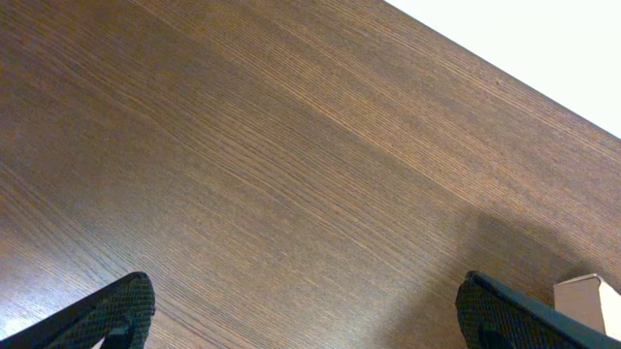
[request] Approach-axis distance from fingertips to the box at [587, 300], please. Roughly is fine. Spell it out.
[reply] sixteen centimetres
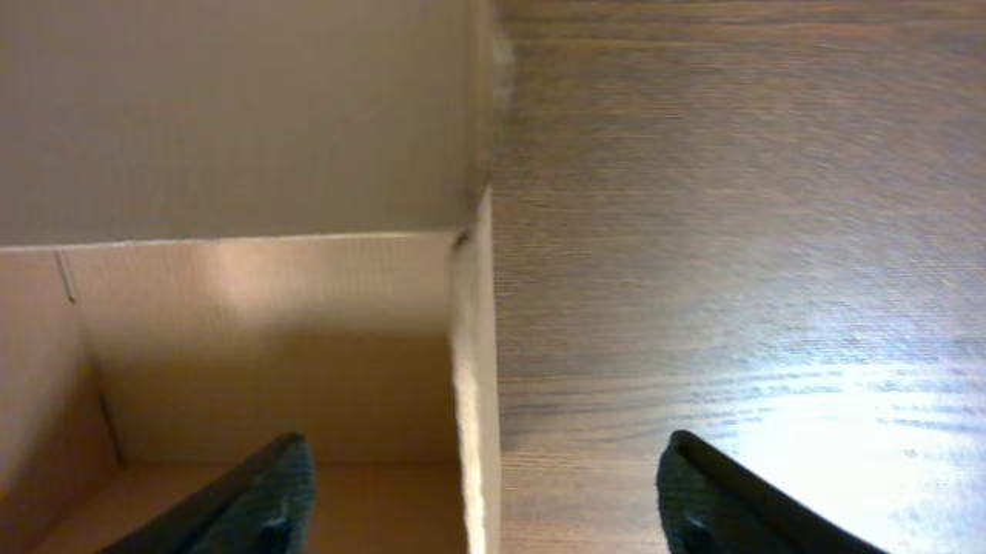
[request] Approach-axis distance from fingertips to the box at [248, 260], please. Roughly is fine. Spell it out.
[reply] thirteen centimetres
